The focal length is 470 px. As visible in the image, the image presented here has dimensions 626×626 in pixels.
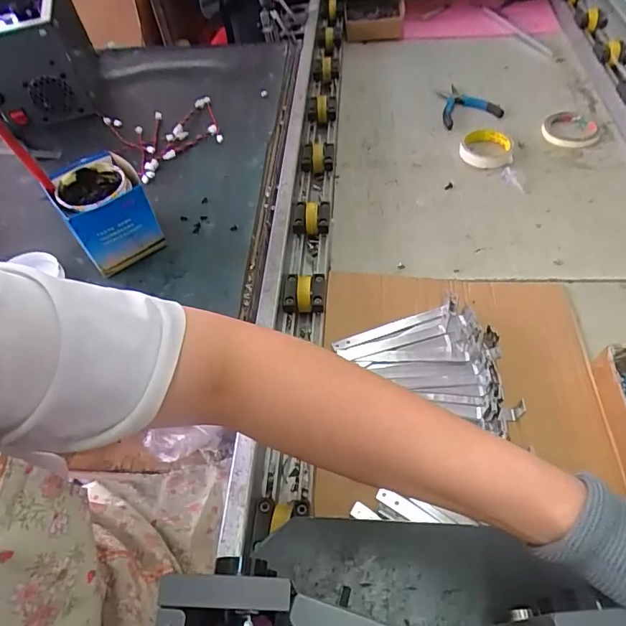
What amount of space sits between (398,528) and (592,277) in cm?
45.9

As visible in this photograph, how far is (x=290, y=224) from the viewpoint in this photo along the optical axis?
670 millimetres

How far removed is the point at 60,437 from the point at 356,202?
59.3 centimetres

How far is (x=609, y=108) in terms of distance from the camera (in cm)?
87.1

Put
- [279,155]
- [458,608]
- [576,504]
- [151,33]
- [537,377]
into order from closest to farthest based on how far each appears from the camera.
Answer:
[576,504]
[458,608]
[537,377]
[279,155]
[151,33]

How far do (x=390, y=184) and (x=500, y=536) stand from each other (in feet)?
1.809

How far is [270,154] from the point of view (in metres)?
0.719

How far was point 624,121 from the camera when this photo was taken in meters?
0.841

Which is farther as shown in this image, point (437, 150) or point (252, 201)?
point (437, 150)

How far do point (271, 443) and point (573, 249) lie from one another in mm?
566

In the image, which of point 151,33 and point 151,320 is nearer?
point 151,320

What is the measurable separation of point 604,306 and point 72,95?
87.3cm

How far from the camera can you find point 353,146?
809 millimetres

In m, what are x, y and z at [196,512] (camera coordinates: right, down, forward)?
(-0.129, 0.221, 0.517)

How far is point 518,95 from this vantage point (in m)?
0.955

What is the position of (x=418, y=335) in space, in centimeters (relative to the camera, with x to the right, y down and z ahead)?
(13.4, 2.9, 59.3)

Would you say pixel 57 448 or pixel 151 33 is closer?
pixel 57 448

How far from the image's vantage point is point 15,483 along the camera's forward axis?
0.783 feet

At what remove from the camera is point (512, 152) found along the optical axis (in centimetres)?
79.9

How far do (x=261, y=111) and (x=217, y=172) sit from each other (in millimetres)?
144

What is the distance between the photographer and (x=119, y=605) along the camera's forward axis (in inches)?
15.10

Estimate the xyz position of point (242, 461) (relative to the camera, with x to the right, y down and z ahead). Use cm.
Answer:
(-6.8, 14.2, 44.6)

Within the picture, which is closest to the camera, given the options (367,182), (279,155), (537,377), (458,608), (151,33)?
(458,608)
